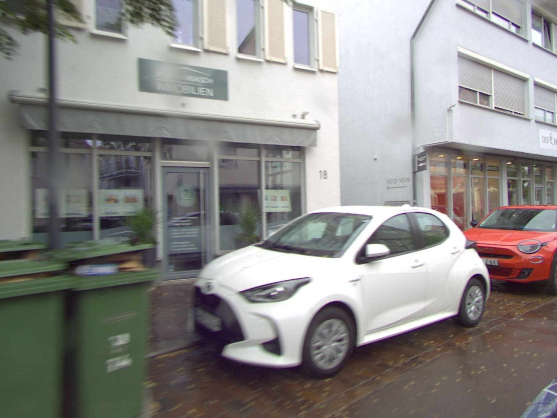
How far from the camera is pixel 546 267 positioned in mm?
6565

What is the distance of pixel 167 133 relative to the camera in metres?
6.84

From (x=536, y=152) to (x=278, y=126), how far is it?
36.3 feet

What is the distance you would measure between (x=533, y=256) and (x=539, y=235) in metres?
0.46

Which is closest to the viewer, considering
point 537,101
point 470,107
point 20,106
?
point 20,106

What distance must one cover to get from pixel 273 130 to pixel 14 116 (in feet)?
15.4

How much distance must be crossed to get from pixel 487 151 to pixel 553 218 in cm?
572

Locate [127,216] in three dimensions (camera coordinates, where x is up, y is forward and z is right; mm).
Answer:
(-142, 6745, -2810)

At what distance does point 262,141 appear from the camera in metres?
7.80

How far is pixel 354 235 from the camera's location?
3.90 m

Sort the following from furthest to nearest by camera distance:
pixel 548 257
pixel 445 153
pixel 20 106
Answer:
pixel 445 153 > pixel 548 257 > pixel 20 106

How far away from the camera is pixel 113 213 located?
678 cm

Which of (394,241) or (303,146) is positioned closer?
(394,241)

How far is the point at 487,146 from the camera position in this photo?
1241cm

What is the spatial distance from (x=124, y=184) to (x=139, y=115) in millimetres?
1251

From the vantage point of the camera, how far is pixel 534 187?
1615 centimetres

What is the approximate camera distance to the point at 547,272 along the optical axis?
6.56 meters

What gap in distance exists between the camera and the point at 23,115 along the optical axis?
225 inches

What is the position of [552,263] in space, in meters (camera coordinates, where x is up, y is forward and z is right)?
(-0.87, 6.57, 4.55)

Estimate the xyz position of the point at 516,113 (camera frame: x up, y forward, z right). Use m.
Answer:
(3.07, 13.00, 7.91)

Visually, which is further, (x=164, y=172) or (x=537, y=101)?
(x=537, y=101)

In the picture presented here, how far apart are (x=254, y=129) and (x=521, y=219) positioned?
6.30 metres

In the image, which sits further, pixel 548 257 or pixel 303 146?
pixel 303 146
